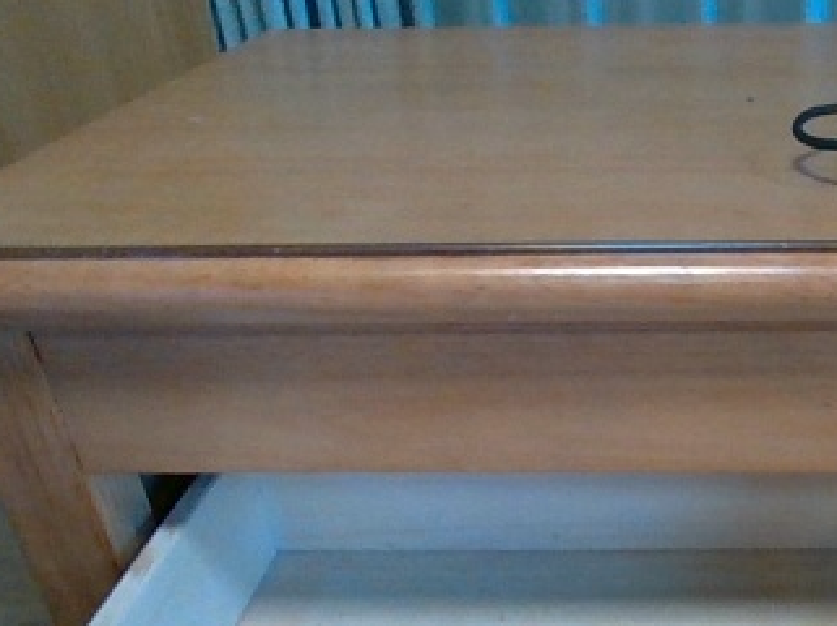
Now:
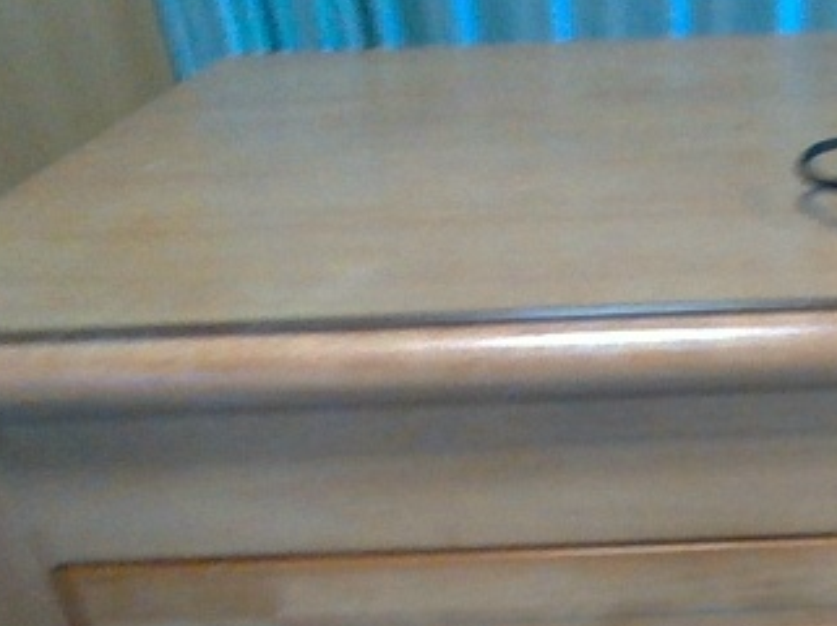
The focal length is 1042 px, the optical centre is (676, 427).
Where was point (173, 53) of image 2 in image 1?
[219, 38]
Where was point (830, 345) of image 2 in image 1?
[811, 284]
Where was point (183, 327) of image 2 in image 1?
[216, 248]
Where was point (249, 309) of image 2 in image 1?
[276, 235]
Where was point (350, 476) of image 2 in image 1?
[364, 397]
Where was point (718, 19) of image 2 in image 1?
[747, 20]
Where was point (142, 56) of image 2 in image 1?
[189, 40]
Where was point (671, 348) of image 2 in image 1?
[663, 281]
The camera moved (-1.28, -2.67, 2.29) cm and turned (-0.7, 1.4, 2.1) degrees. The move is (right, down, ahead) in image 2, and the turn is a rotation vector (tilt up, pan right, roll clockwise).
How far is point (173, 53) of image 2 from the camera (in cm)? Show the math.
Match in image 1: (219, 38)
Lens distortion: small
Without the rotation = (219, 38) rotated by (0.7, -1.4, -2.1) degrees = (172, 37)
Disparity in y = 37 - 53 = -16 px
Pixels from centre = 37 - 427 = -390 px
Depth = (focal length × move down - pixels from centre × move ahead) / disparity = (1042 × (-2.67) - (-390) × 2.29) / (-16) = (-2782.14 - (-893.1)) / (-16) = -1889.04 / (-16) = 118.1 cm
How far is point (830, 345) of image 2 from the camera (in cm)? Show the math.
Match in image 1: (811, 284)
Lens distortion: small
Without the rotation = (811, 284) rotated by (0.7, -1.4, -2.1) degrees = (780, 267)
Disparity in y = 267 - 345 = -78 px
Pixels from centre = 267 - 427 = -160 px
Depth = (focal length × move down - pixels from centre × move ahead) / disparity = (1042 × (-2.67) - (-160) × 2.29) / (-78) = (-2782.14 - (-366.4)) / (-78) = -2415.74 / (-78) = 31.0 cm
